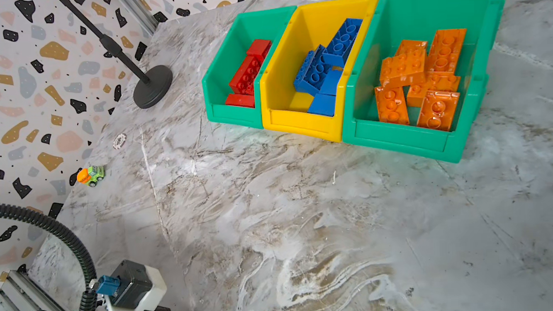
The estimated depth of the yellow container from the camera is 427 mm.
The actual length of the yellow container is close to 184 mm.
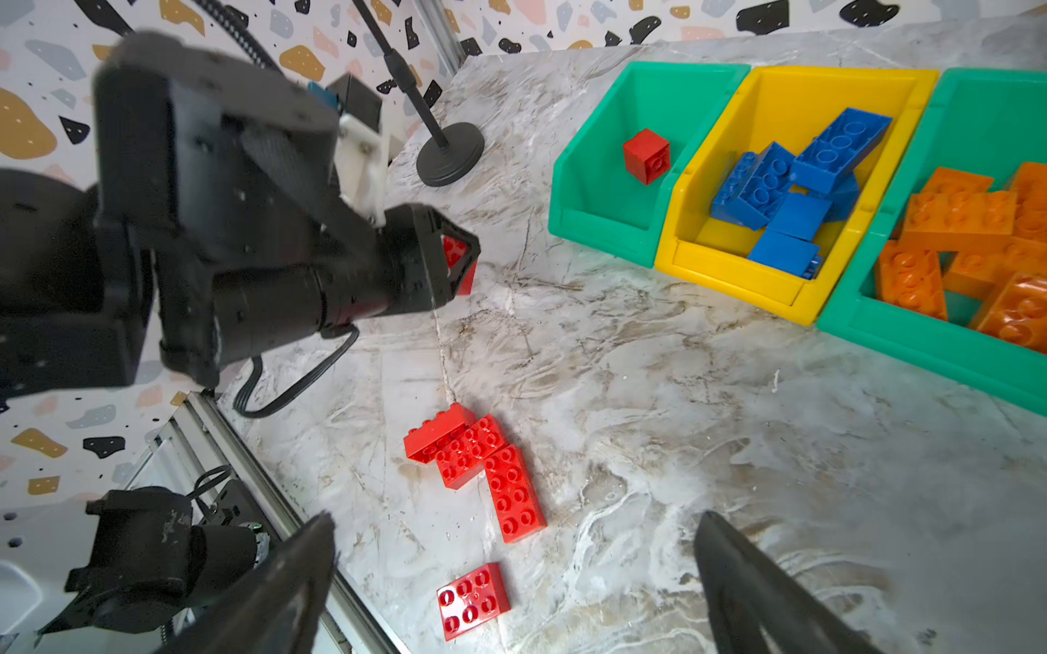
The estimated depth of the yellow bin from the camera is 315 mm.
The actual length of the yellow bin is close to 183 mm.
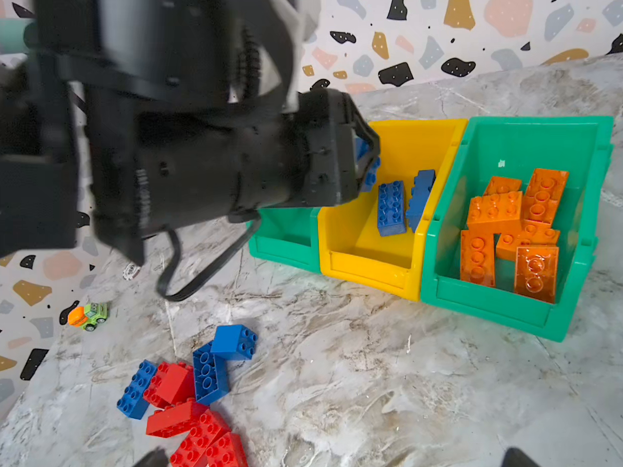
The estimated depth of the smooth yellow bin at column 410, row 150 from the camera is 404 mm.
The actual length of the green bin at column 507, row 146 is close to 182 mm.
